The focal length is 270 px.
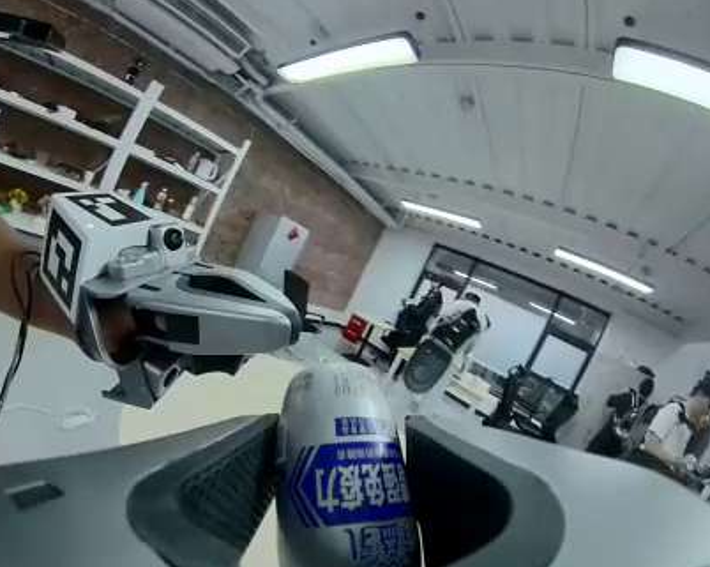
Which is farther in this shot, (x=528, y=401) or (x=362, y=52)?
(x=528, y=401)

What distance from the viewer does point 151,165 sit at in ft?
7.28

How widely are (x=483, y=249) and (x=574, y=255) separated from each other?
233.0 cm

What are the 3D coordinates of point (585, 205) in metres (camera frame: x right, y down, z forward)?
(2.410, -0.804, 2.260)

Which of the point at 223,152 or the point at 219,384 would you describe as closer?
the point at 219,384

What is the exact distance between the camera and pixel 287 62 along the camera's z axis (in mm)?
1744

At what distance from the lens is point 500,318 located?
15.423 feet

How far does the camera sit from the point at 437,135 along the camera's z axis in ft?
8.41

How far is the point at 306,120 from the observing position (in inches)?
136.79

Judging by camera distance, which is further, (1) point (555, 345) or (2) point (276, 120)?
(1) point (555, 345)

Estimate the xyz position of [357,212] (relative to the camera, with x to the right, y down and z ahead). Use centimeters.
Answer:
(5.6, -138.5, 514.2)

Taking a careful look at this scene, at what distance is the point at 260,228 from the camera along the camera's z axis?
3.36 metres

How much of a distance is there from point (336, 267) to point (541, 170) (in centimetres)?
388.7

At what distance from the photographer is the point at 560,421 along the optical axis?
307.3 centimetres

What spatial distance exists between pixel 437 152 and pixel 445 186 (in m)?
0.63

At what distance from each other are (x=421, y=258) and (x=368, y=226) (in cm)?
131.0

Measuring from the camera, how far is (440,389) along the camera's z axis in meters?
2.21

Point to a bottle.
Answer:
(345, 493)
